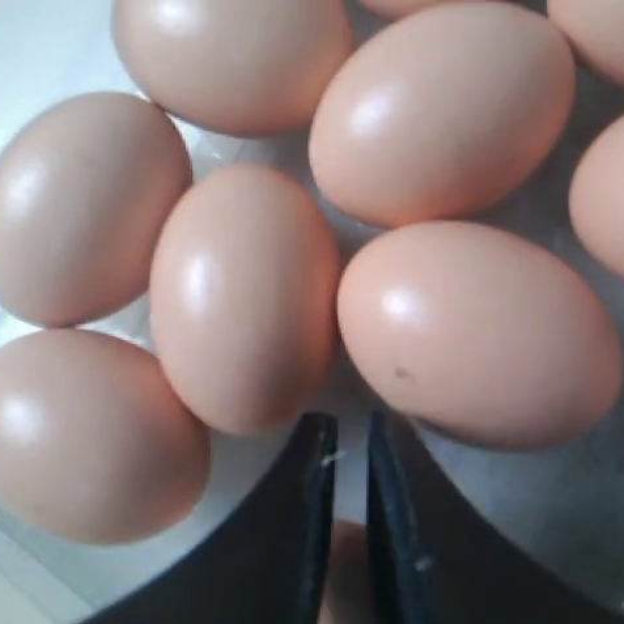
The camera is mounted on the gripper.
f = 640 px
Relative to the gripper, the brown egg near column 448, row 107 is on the right.
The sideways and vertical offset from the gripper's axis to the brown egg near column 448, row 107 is 0.7 inches right and 2.4 inches up.
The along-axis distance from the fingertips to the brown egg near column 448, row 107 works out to 0.8 inches.
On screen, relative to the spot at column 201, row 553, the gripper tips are higher.
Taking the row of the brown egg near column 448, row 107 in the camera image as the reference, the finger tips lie below it.
